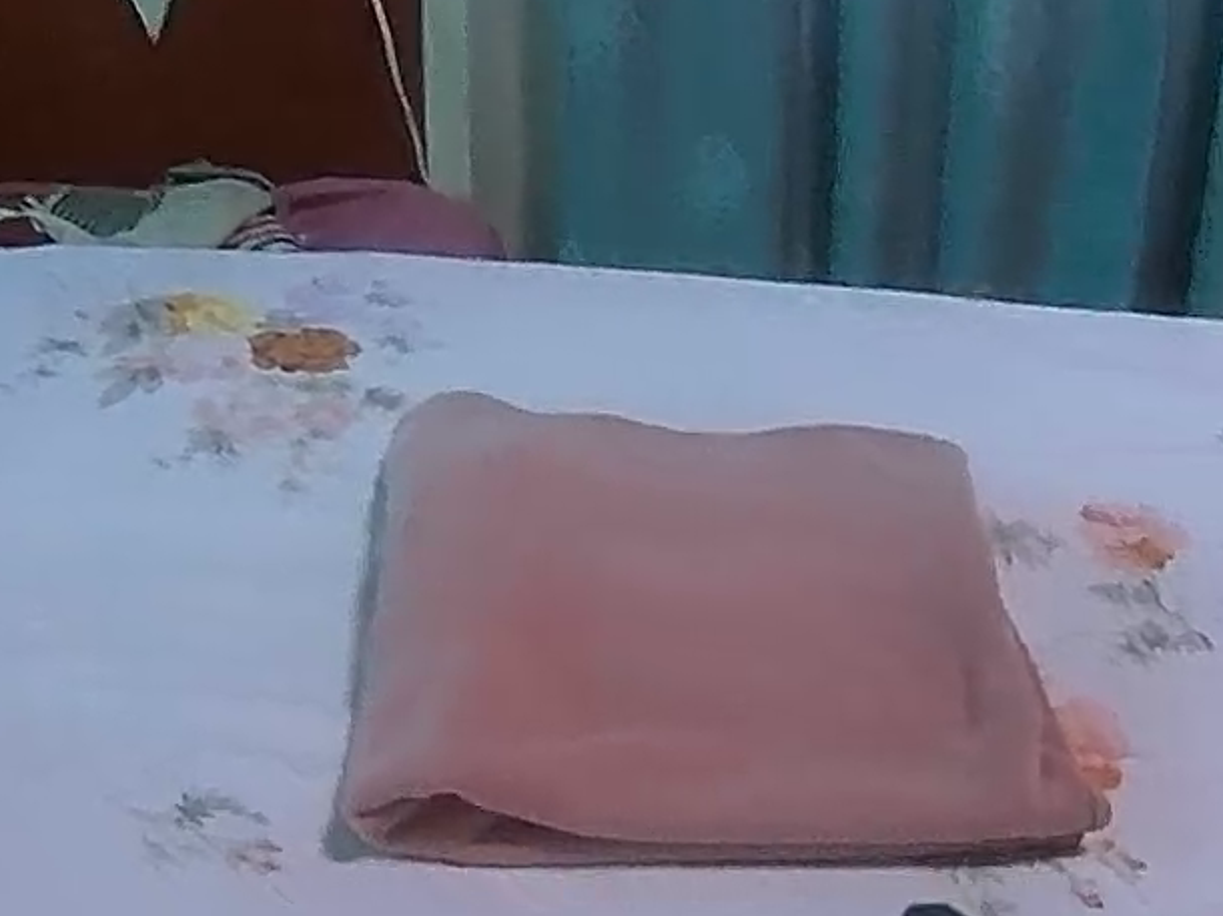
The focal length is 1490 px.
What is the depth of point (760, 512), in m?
0.592
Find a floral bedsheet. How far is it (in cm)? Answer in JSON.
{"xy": [77, 806], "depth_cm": 49.0}
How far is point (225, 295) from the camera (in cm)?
87.8
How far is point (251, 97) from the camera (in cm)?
174.1
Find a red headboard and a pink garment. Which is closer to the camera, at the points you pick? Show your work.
Red headboard: at (57, 5), depth: about 173.4 cm
Pink garment: at (698, 626), depth: about 53.8 cm
Comparison: 53.8 < 173.4
Answer: pink garment
